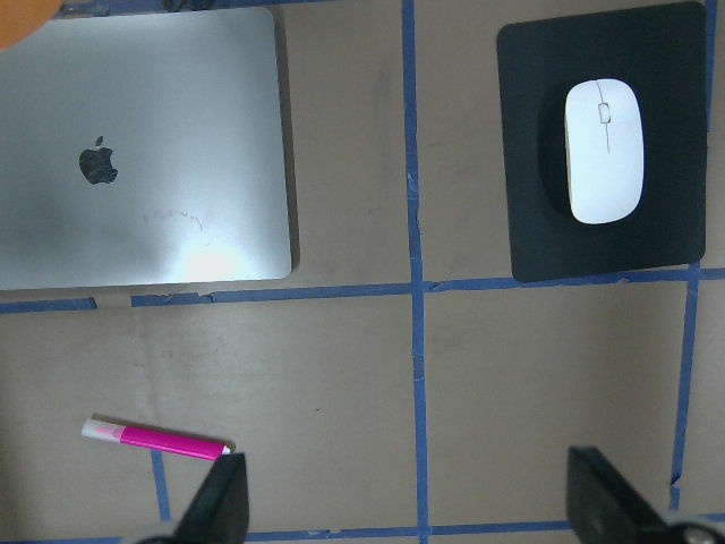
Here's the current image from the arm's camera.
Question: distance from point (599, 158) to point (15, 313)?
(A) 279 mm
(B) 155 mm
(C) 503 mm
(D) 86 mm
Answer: C

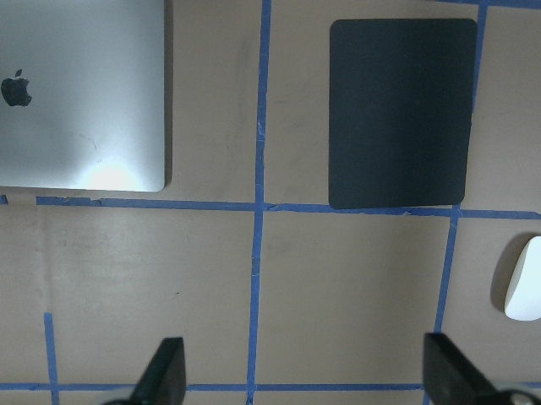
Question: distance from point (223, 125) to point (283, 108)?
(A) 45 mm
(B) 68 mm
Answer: B

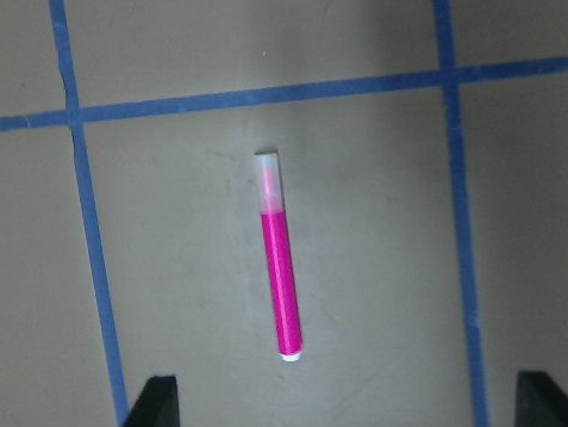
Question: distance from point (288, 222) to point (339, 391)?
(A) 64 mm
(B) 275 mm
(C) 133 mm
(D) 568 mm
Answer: C

